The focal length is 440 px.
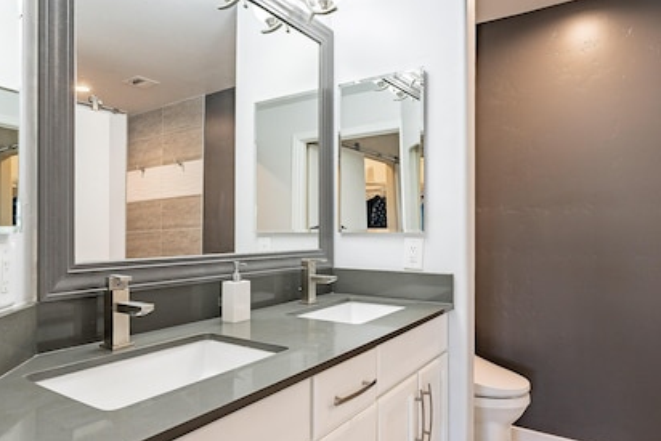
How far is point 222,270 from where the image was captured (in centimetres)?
151

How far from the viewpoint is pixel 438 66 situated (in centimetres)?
184

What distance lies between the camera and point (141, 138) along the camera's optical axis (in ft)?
4.33

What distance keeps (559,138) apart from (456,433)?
1624 millimetres

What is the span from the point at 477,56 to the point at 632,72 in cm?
81

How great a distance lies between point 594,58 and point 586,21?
8.4 inches

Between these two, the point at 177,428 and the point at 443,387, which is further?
the point at 443,387

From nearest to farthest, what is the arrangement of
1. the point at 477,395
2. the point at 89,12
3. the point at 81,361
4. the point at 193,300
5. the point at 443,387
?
the point at 81,361 < the point at 89,12 < the point at 193,300 < the point at 443,387 < the point at 477,395

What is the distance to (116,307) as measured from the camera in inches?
42.6

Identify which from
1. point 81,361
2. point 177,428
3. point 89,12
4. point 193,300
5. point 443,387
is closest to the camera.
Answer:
point 177,428

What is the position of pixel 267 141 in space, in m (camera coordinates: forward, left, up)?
(1.85, 0.27, 0.33)

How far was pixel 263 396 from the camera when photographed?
826 mm

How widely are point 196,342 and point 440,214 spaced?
1086 mm

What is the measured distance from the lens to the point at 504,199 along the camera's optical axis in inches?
100

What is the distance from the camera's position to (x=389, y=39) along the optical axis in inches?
77.2

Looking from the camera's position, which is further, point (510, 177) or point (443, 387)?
point (510, 177)

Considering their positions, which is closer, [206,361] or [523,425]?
[206,361]

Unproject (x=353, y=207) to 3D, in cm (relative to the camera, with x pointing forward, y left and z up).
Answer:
(205, -11, 6)

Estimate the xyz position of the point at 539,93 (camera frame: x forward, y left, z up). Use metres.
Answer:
(2.46, -1.16, 0.70)

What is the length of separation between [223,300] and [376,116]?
3.55 ft

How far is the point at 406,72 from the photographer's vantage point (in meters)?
1.90

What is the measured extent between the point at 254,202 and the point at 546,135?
1.68 m

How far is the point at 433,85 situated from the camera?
1849 millimetres
